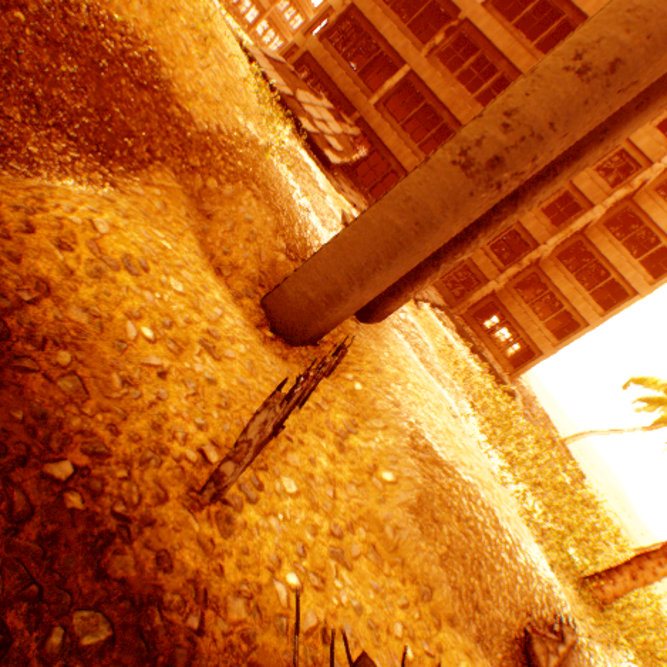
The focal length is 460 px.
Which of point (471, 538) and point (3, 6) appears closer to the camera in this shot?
point (3, 6)

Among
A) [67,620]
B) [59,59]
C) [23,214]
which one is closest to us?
[67,620]

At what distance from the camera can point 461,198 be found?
25.0 ft

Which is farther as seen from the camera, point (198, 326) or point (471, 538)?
point (471, 538)

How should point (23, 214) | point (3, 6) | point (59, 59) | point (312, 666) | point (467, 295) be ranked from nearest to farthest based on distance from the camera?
point (312, 666) < point (23, 214) < point (3, 6) < point (59, 59) < point (467, 295)

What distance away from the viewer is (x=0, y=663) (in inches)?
92.8

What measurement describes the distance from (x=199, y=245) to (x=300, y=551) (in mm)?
5805

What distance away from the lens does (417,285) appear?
10.9m

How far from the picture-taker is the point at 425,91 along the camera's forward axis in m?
21.4

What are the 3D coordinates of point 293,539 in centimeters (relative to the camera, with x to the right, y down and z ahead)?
(-49, 244, 540)

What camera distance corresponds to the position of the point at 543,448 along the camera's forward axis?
59.5 ft

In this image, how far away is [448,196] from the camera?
300 inches

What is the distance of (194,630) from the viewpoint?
11.6ft

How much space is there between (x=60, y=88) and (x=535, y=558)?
11.4m

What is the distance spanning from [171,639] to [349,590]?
9.09ft

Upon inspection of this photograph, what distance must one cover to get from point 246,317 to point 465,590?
5777 millimetres

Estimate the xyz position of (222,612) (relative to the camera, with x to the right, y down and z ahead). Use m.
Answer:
(-0.98, 2.42, 3.93)

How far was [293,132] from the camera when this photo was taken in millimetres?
17725

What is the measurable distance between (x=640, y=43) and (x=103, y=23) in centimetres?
837

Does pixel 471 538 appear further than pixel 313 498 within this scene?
Yes

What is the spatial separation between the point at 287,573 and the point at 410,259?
554cm

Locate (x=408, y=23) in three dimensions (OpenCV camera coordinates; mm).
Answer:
(3501, -14711, 21651)

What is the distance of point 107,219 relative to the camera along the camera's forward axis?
610 cm
